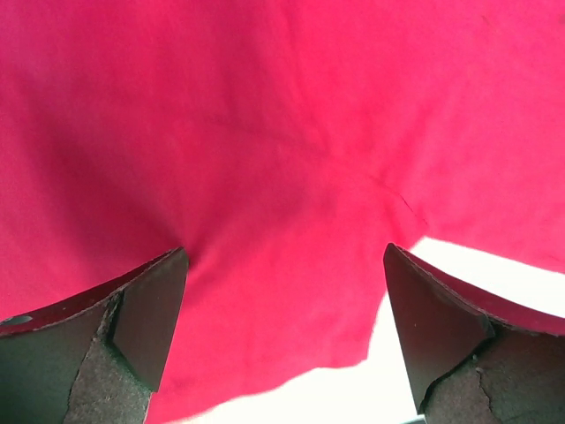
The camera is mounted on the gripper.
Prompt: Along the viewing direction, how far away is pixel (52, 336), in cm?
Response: approx. 6.5 centimeters

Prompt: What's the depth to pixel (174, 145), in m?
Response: approx. 0.137 meters

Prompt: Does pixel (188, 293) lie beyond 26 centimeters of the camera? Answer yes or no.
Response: no

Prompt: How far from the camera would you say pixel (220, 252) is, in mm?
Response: approx. 161 millimeters

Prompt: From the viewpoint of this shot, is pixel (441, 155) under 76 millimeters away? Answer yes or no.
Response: no

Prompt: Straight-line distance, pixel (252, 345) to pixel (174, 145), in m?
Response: approx. 0.114 meters

